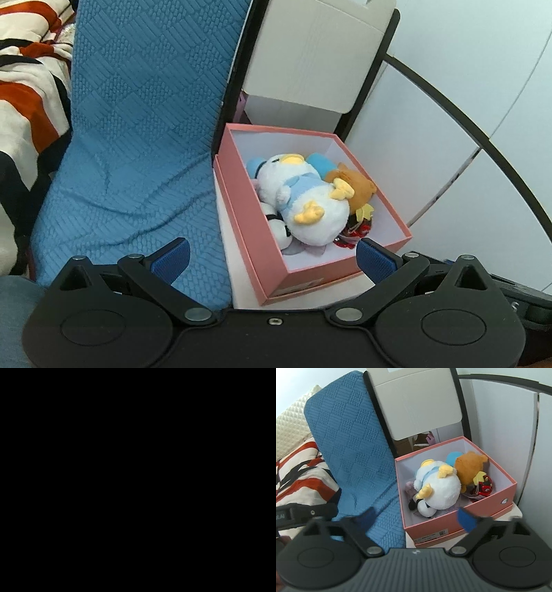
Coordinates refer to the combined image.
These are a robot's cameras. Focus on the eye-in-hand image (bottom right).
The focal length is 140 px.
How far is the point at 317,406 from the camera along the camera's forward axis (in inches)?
19.13

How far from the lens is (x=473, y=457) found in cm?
39.5

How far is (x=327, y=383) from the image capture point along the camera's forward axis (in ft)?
2.741

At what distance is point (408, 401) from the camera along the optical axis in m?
0.483

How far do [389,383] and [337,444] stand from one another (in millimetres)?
367

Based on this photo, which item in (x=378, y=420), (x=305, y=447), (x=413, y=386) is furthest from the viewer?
(x=305, y=447)

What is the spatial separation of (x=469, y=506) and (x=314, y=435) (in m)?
0.718

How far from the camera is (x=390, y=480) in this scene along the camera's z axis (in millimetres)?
678

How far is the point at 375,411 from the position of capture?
0.492 m

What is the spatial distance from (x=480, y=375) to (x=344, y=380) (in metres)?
0.544

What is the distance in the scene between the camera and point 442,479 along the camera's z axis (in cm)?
35.2

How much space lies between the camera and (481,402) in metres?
0.485

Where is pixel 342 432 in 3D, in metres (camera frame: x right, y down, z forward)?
(-0.321, -0.210, 0.566)

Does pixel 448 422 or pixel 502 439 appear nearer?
pixel 502 439

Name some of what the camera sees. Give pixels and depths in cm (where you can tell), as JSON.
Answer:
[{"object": "plush toys", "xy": [438, 488], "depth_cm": 35.1}, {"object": "pink box", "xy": [453, 517]}]

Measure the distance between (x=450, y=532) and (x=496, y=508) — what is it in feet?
0.455

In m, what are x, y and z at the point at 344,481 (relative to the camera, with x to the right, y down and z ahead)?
(-0.362, 0.011, 0.684)
